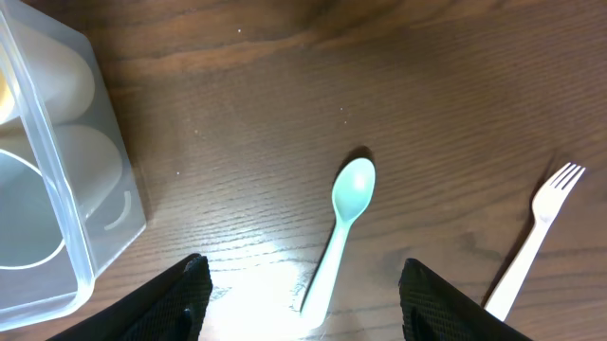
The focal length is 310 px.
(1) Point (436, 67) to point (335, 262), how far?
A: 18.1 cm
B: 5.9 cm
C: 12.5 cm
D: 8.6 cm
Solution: A
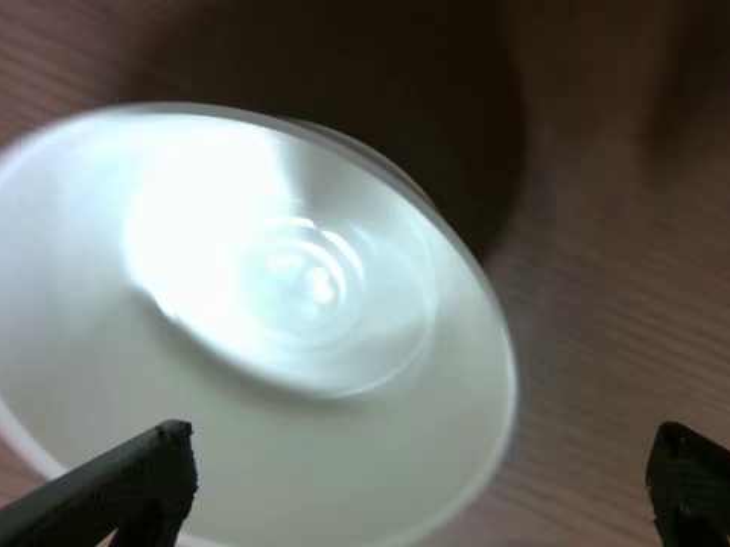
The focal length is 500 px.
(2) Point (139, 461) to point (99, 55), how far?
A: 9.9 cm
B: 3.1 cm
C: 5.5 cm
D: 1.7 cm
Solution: A
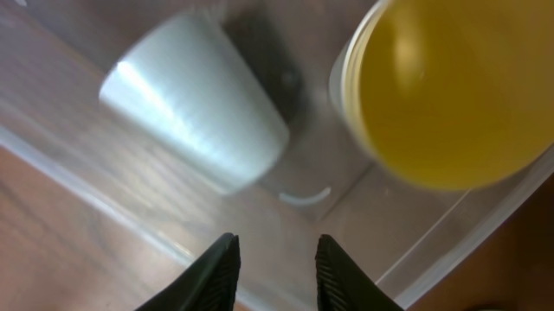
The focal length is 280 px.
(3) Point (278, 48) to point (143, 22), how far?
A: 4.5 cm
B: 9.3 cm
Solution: B
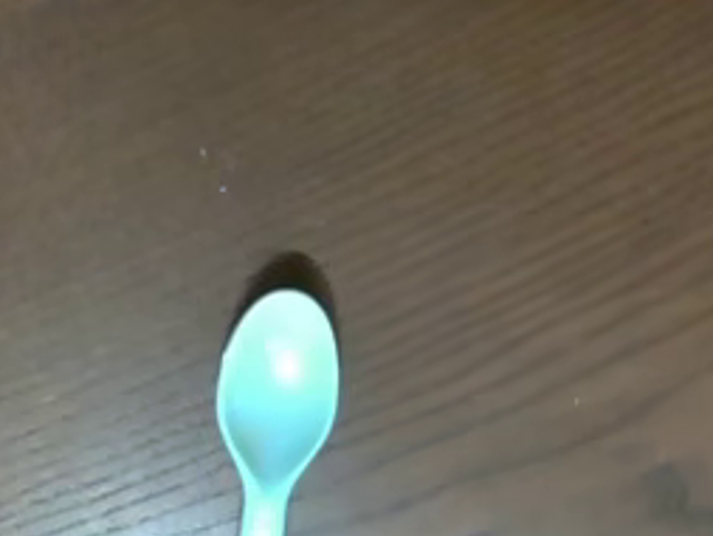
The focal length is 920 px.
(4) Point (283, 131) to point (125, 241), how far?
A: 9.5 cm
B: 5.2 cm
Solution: B
